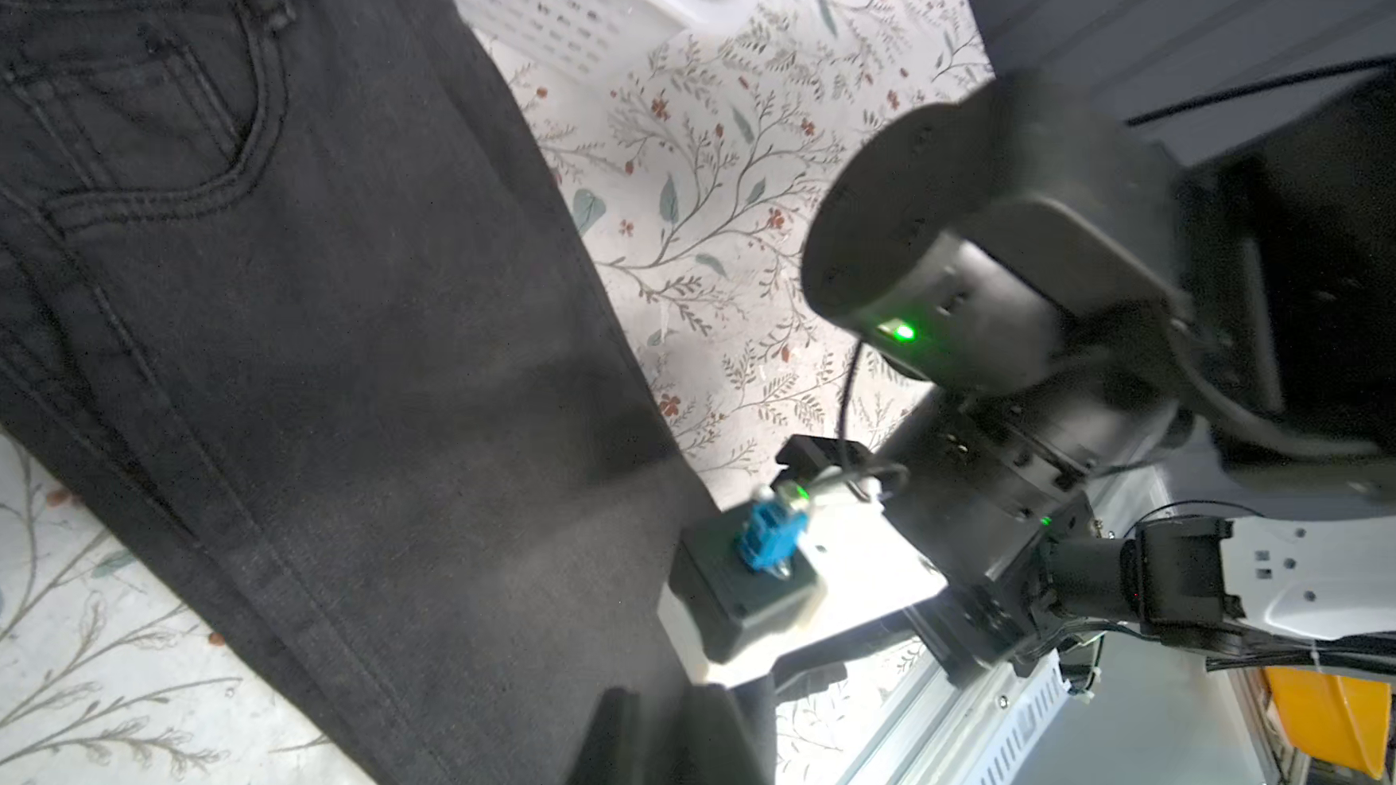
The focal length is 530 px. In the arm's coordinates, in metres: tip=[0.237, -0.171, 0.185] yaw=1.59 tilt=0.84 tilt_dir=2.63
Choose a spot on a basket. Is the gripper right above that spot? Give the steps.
Basket: at (580, 0)
Going straight down, the gripper lands at: (472, 610)
Error right in the image: about 0.015 m
Error up in the image: about 0.250 m
Image right, in the arm's axes = (cos(yaw), sin(yaw)) = (cos(1.59), sin(1.59)) = (-0.019, 1.000)
Image up, in the arm's axes = (-sin(yaw), cos(yaw)) = (-1.000, -0.019)
Move = error right * image right + error up * image up = 0.015 * (-0.019, 1.000) + 0.250 * (-1.000, -0.019) = (-0.250, 0.010) m
Target = tip + move = (0.237, -0.171) + (-0.250, 0.010) = (-0.013, -0.161) m
Distance to move = sqrt((-0.250)^2 + 0.010^2) = 0.250 m
Lined up (within 0.02 m)? 0.250 >= 0.02, so no
